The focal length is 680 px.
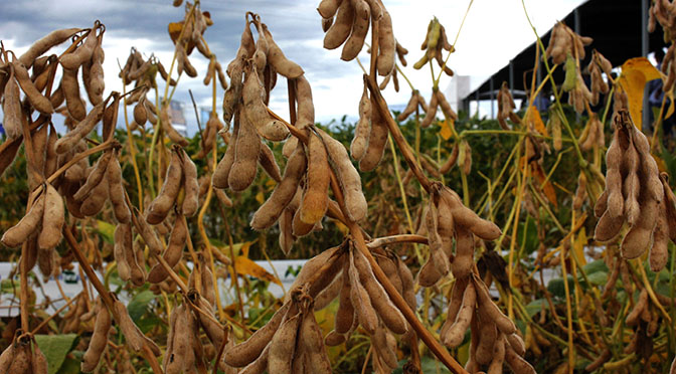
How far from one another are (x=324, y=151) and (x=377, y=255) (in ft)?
0.50

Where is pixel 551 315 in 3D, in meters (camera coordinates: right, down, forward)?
(0.50, 0.30, 1.59)

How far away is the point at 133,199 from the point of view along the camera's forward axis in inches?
113

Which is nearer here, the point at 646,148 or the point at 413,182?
the point at 646,148

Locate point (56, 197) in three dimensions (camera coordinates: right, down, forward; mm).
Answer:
(-243, 9, 592)

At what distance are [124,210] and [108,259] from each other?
218 centimetres

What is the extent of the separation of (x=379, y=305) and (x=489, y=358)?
0.19 meters

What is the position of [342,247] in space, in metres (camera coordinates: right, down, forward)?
(0.00, 0.04, 0.47)

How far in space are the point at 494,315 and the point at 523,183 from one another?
2.43 ft

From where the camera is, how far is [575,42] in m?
1.44

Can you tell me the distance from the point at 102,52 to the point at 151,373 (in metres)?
0.81

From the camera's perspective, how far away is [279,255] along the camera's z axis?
3.37 metres

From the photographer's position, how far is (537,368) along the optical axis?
1.51m

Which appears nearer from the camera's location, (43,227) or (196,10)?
(43,227)

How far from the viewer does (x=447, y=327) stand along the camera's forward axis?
23.8 inches

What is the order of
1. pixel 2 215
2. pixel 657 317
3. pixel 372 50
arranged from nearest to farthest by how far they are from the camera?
pixel 372 50
pixel 657 317
pixel 2 215

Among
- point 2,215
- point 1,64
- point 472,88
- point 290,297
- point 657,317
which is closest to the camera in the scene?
point 290,297

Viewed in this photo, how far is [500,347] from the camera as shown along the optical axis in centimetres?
59

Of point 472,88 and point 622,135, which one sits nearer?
point 622,135

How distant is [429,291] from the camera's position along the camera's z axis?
1.44 meters

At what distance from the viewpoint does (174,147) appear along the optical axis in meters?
0.74

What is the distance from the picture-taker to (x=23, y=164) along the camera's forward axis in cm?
340

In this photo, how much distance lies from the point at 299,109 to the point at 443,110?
3.01 feet
